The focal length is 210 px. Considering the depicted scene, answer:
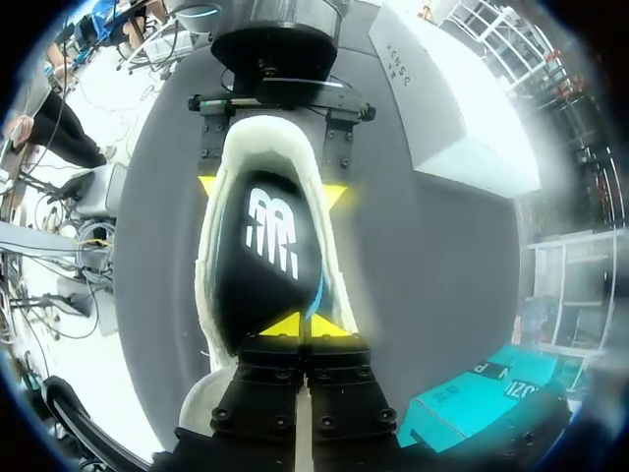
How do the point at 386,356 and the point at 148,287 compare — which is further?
the point at 386,356

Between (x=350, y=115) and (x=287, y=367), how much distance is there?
15.6 centimetres

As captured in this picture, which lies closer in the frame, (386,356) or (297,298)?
(297,298)

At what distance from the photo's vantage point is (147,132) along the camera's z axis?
0.619ft

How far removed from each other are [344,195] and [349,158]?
0.070m

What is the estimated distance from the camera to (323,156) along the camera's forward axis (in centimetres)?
14.7

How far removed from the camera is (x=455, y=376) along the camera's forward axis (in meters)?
0.218

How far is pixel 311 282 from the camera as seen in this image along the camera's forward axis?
0.120m

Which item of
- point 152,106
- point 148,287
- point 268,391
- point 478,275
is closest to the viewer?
point 268,391

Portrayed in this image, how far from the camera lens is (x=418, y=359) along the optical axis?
0.690ft

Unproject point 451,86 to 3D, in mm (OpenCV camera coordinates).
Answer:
(163, -172, 145)

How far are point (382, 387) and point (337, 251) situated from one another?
0.187m

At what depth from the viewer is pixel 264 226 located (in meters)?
0.120

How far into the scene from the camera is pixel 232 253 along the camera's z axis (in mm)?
116

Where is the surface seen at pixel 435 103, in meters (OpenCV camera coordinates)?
(0.151, -0.158, 0.174)

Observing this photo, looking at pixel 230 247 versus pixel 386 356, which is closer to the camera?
pixel 230 247

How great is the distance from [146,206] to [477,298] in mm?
471

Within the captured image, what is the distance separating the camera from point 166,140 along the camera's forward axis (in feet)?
0.630

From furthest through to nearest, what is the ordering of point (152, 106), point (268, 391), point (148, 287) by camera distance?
point (152, 106), point (148, 287), point (268, 391)

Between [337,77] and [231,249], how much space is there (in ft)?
0.948

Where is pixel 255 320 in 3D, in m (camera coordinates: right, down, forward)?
(-0.033, 0.051, 0.118)

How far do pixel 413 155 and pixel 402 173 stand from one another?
36 mm

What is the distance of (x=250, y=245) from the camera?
0.117m
